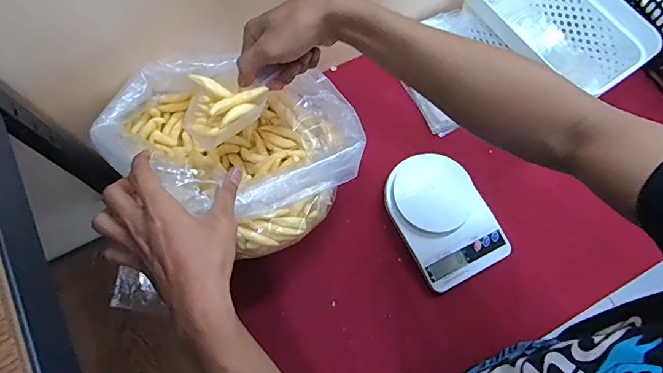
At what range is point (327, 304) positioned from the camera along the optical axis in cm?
56.8

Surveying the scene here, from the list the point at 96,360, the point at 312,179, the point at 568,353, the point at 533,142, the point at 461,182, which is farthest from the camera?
the point at 96,360

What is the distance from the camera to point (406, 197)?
60.1 centimetres

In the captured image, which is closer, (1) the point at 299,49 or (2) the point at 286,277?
(1) the point at 299,49

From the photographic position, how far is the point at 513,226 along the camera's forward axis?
0.639 meters

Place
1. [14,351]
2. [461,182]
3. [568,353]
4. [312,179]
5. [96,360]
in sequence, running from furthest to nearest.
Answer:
[96,360], [461,182], [312,179], [568,353], [14,351]

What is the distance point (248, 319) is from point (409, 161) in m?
0.306

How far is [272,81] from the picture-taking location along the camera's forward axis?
0.437 m

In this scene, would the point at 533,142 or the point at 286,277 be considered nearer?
the point at 533,142

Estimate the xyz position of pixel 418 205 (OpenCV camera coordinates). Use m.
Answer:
(0.122, 0.026, 0.601)

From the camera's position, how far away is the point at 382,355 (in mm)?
551

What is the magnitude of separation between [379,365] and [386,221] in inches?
7.78

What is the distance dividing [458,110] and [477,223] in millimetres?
260

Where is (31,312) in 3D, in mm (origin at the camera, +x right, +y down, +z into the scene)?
(-198, 83, 281)

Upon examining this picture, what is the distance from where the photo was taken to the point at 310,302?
22.27 inches

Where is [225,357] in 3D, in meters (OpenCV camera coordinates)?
(-0.082, 0.133, 0.332)

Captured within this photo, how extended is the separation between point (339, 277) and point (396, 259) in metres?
0.087

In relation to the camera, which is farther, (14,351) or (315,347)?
(315,347)

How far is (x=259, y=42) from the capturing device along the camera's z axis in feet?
1.298

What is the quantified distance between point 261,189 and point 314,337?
22.9cm

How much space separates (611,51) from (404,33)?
0.488 metres

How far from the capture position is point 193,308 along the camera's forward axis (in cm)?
32.9

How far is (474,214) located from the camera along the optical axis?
608mm
